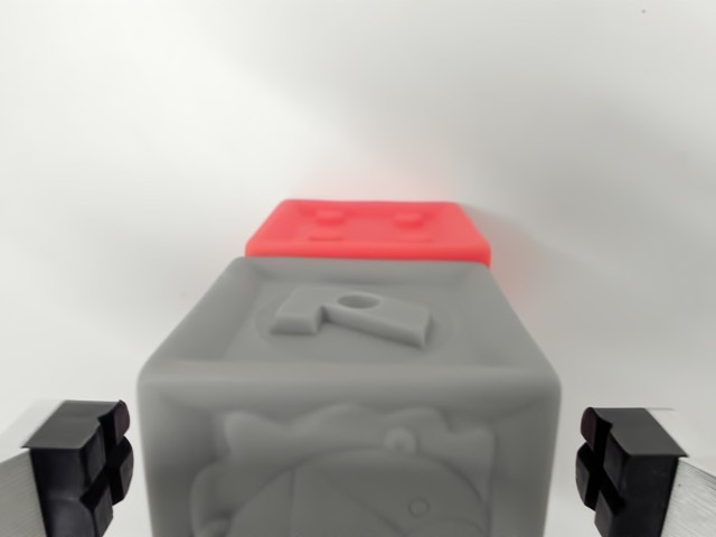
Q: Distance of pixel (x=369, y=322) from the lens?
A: The camera is 9.1 cm from pixel (x=369, y=322).
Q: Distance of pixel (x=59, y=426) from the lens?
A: The camera is 9.4 cm from pixel (x=59, y=426).
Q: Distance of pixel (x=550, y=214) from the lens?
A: The camera is 17.1 cm from pixel (x=550, y=214).
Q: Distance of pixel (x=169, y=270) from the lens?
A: The camera is 17.8 cm from pixel (x=169, y=270).
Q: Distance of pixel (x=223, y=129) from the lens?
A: The camera is 16.6 cm from pixel (x=223, y=129).
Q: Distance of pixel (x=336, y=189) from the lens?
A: The camera is 17.0 cm from pixel (x=336, y=189).
